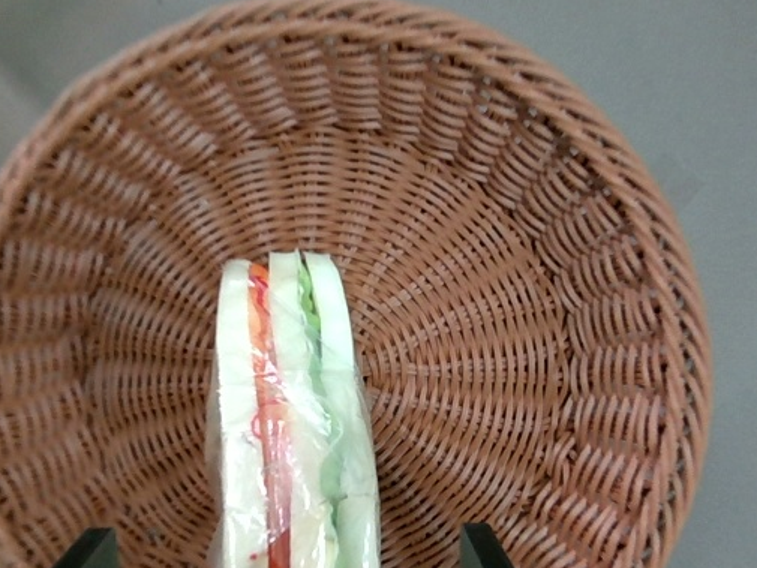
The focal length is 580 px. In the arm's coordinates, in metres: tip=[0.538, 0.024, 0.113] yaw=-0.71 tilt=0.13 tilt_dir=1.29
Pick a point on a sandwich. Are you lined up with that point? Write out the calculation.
Sandwich: pixel (291, 469)
Where the gripper would land: (289, 492)
Gap right in the image ≈ 0.000 m
Gap up in the image ≈ 0.005 m
Image right, in the arm's axes = (cos(yaw), sin(yaw)) = (cos(-0.71), sin(-0.71)) = (0.758, -0.652)
Image up, in the arm's axes = (-sin(yaw), cos(yaw)) = (0.652, 0.758)
Move = gap right × image right + gap up × image up = 0.000 × (0.758, -0.652) + 0.005 × (0.652, 0.758) = (0.003, 0.004) m
New position = tip + move = (0.538, 0.024) + (0.003, 0.004) = (0.541, 0.028) m
Distance to move = √(0.003² + 0.004²) = 0.005 m
Lined up (within 0.02 m)? 0.005 < 0.02, so yes
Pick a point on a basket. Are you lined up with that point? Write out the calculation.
Basket: pixel (564, 206)
Where the gripper would land: (289, 492)
Gap right in the image ≈ 0.104 m
Gap up in the image ≈ 0.092 m
Image right, in the arm's axes = (cos(yaw), sin(yaw)) = (cos(-0.71), sin(-0.71)) = (0.758, -0.652)
Image up, in the arm's axes = (-sin(yaw), cos(yaw)) = (0.652, 0.758)
Move = gap right × image right + gap up × image up = 0.104 × (0.758, -0.652) + 0.092 × (0.652, 0.758) = (0.139, 0.002) m
New position = tip + move = (0.538, 0.024) + (0.139, 0.002) = (0.677, 0.026) m
Distance to move = √(0.139² + 0.002²) = 0.139 m
Lined up (within 0.02 m)? 0.139 ≥ 0.02, so no
